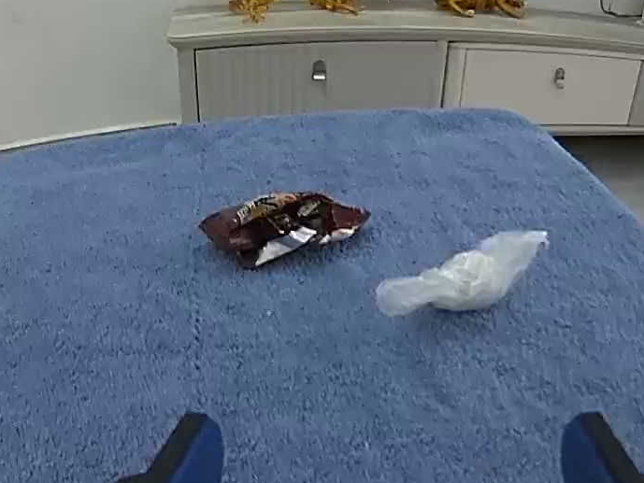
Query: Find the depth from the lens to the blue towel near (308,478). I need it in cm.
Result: about 23.7 cm
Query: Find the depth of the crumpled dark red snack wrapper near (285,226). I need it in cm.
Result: about 35.6 cm
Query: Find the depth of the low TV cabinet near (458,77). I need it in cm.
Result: about 133.5 cm
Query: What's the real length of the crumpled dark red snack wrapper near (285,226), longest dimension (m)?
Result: about 0.090 m
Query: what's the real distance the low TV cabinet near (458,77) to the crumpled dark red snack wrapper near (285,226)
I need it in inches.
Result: about 43.1 in
